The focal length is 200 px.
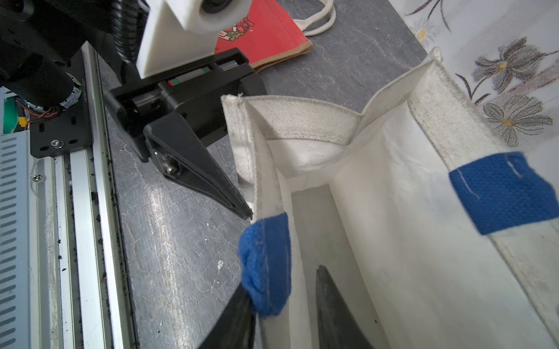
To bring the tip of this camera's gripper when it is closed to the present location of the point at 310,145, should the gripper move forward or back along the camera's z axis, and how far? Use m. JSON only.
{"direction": "forward", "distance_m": 0.053}

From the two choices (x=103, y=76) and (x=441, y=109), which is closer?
(x=441, y=109)

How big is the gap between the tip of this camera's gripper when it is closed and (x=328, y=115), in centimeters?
9.5

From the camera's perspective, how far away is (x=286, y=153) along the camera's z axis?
0.153 meters

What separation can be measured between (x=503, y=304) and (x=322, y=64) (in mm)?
437

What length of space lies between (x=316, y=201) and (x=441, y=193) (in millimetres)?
189

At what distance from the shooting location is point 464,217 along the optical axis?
0.133 meters

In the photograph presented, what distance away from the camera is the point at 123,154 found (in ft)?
1.035

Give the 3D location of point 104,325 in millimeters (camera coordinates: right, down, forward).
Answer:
(-221, 179, 242)

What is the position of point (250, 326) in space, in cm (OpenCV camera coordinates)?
(-1.2, 5.4, 7.3)

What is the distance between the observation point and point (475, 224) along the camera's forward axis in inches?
5.01

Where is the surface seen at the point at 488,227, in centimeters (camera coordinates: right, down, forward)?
(12.4, 3.3, 11.9)

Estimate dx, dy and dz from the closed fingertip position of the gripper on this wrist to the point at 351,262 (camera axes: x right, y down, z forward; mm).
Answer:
(102, 80, 201)

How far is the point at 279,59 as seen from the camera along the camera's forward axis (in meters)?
0.404

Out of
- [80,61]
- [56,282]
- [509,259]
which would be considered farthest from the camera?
[80,61]

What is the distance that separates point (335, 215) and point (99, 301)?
1.100 feet

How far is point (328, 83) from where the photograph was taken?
421mm

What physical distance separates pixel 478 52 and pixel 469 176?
0.493m

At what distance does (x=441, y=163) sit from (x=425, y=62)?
73 millimetres

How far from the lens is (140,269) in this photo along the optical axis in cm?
26.8

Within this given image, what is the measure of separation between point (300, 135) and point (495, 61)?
0.542 meters

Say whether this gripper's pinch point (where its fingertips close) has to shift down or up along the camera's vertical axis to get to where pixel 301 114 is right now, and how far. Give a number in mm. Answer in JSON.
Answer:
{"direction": "up", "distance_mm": 83}

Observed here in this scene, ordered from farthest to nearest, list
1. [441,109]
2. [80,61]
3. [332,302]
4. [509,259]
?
[80,61]
[441,109]
[509,259]
[332,302]

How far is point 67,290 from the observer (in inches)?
9.76

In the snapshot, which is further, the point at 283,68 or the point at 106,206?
the point at 283,68

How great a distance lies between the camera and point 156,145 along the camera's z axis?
123mm

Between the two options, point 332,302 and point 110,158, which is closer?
point 332,302
